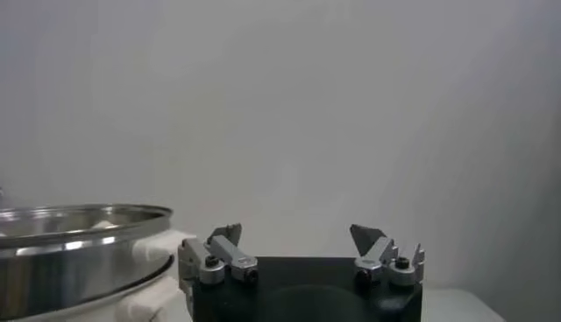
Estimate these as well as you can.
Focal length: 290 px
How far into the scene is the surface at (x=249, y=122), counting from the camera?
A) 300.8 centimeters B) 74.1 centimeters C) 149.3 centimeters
B

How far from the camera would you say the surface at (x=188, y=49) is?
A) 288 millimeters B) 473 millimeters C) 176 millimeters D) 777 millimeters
D

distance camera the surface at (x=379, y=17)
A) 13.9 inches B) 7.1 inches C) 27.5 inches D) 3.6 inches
C

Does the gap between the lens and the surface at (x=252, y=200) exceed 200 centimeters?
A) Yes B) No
B

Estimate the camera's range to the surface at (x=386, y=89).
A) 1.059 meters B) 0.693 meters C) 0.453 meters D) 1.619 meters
B

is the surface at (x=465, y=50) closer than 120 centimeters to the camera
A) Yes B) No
A

